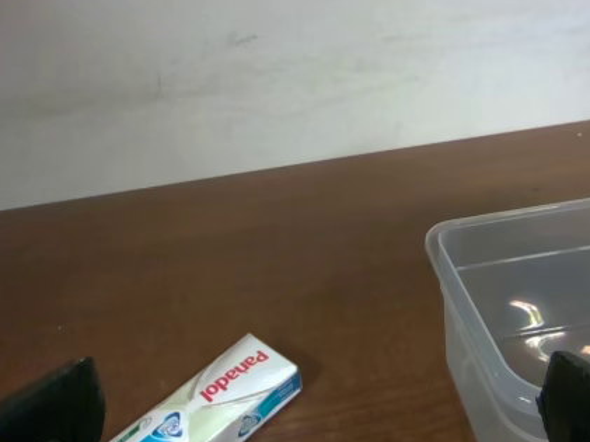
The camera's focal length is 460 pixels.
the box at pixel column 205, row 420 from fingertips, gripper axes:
left: 0.07 m, down: 0.14 m, forward: 0.11 m
